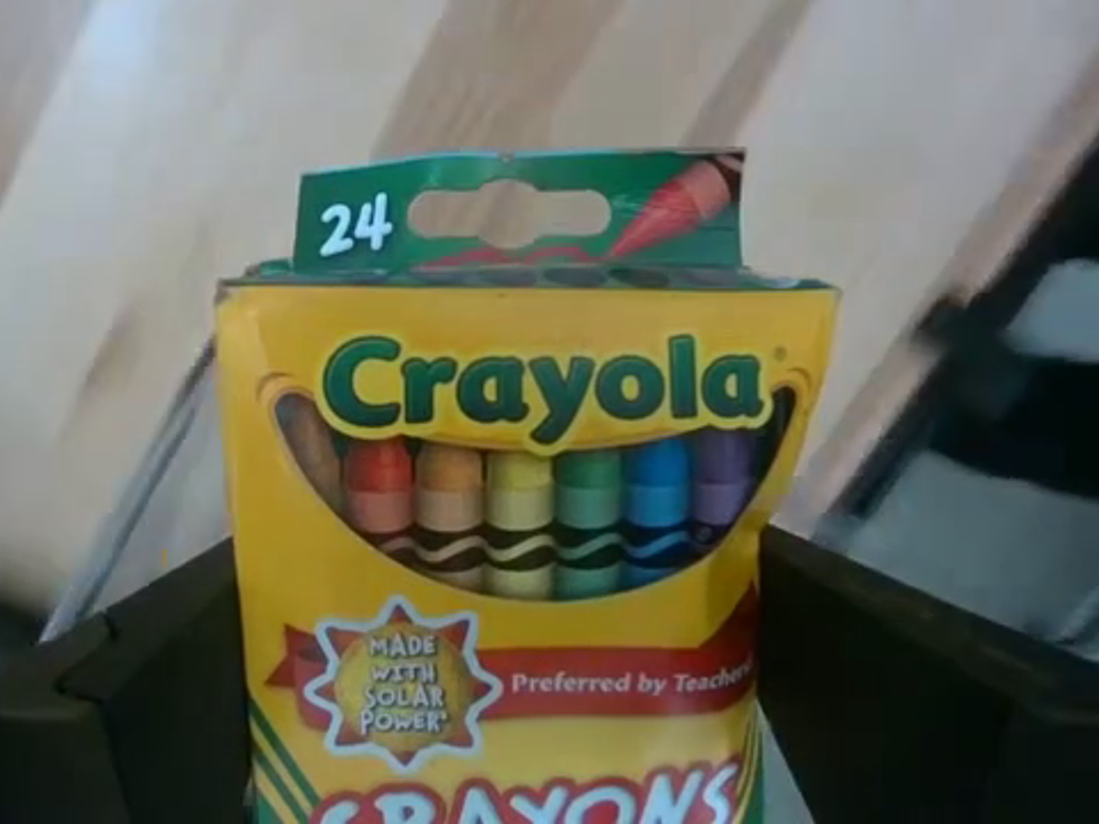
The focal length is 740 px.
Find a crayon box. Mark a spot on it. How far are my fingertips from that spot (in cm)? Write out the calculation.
Where the fingertips would meet: pixel (515, 548), depth ~ 11.0 cm
Crayon box: pixel (516, 413), depth ~ 7.9 cm
Forward = object depth - fingertip depth = 7.9 - 11.0 = -3.1 cm
Right of the fingertips ~ -0.3 cm
Down from the fingertips ~ -2.0 cm
Total distance = sqrt(forward**2 + right**2 + down**2) = sqrt((-3.1)**2 + (-0.3)**2 + (-2.0)**2) = 3.7 cm
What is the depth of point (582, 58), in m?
0.240
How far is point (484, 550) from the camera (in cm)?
8.1
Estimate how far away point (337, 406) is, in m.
0.078
